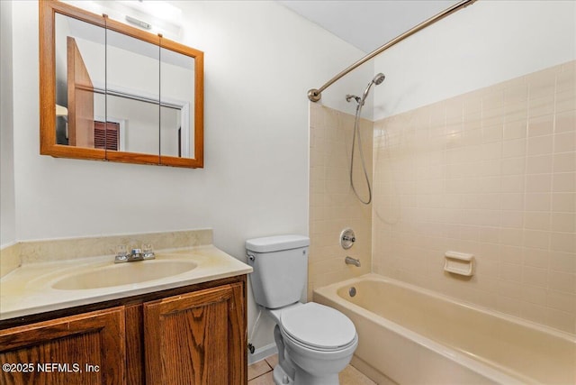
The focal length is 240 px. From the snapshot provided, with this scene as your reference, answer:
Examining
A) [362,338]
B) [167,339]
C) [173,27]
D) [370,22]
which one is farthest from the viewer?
[370,22]

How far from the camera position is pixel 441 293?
175 centimetres

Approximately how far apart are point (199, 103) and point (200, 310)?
1.03 m

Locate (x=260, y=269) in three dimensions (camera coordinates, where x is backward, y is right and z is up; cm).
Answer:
(-140, -16, -45)

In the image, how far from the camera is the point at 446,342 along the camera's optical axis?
161cm

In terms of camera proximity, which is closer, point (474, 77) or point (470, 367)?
point (470, 367)

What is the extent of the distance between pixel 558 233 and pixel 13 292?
93.3 inches

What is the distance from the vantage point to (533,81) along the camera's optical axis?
137 cm

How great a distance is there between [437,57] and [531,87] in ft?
2.15

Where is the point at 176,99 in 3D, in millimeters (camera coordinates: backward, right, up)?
(-1266, -593, 495)

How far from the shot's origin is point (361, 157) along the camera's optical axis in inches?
83.7

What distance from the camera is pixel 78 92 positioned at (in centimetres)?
104

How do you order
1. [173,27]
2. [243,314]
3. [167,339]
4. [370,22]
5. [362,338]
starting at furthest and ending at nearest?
[370,22], [362,338], [173,27], [243,314], [167,339]

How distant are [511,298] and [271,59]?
2.15m

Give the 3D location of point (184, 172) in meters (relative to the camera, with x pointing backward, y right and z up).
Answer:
(-1.31, -0.57, 0.11)

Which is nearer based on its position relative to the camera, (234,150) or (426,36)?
(234,150)

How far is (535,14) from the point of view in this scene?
4.46 ft

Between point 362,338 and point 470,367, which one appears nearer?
point 470,367

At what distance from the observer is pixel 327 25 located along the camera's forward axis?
1.84 meters

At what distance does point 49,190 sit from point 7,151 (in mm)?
189

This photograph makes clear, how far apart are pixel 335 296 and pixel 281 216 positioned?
700mm

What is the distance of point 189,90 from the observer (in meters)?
1.29

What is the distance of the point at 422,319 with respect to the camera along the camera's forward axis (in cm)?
177
